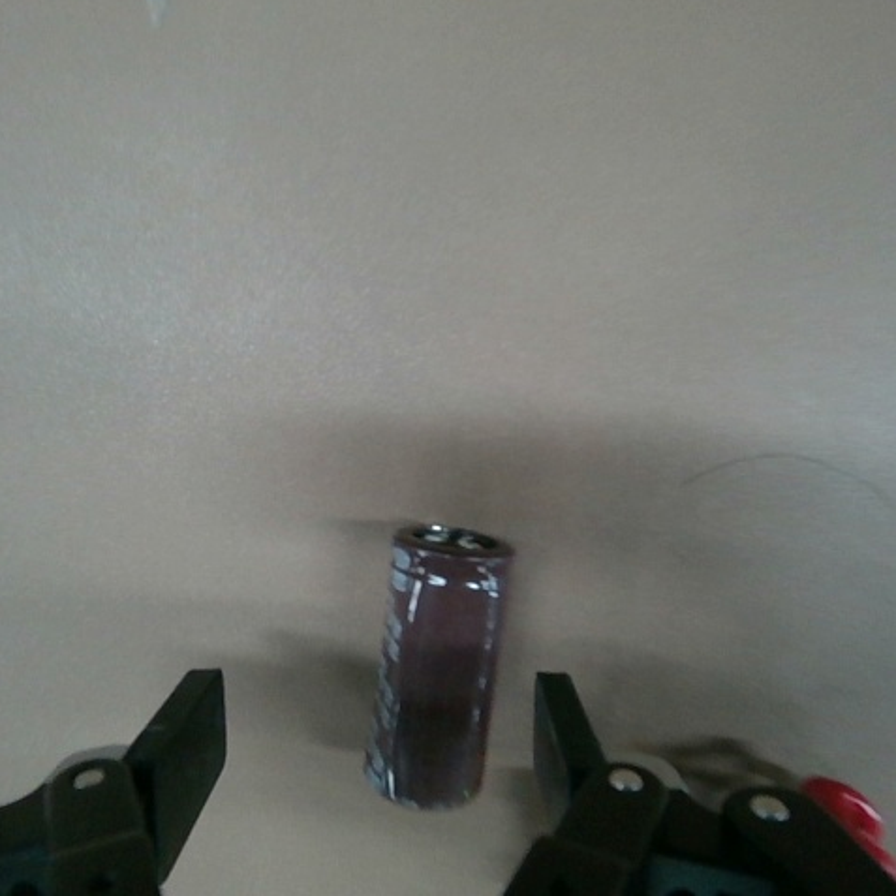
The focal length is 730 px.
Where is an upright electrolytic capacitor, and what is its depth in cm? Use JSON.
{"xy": [442, 665], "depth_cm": 16.8}
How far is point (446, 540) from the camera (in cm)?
18.4
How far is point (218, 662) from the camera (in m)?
0.194
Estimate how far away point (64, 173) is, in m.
0.185
